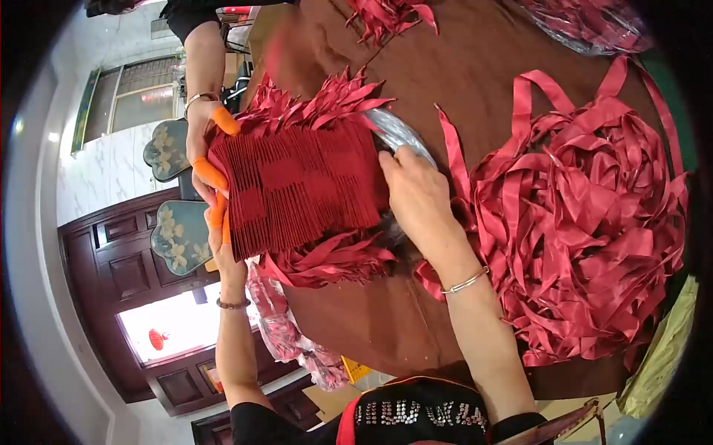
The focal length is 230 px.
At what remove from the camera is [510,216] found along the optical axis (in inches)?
7.16

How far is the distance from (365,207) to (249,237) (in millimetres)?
151

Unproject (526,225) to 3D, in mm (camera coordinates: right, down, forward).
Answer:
(166, 0, 179)

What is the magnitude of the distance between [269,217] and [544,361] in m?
0.405

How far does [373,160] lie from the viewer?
32.3 centimetres

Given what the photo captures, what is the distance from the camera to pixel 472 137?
30.7 cm

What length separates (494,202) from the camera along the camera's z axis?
206 millimetres

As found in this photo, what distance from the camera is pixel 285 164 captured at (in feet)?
0.845

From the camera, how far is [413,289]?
1.135 ft

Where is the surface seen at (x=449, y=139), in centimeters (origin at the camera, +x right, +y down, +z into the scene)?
(10.8, -10.0, 23.6)

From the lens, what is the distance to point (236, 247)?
0.715 ft

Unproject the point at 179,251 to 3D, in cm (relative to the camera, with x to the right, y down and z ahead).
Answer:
(-108.0, 16.0, 107.4)

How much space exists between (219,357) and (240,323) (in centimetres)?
7.7

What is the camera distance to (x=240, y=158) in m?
0.231

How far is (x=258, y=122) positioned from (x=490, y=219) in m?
0.321

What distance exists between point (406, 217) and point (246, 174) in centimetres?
18.2

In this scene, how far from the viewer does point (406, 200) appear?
23.1cm
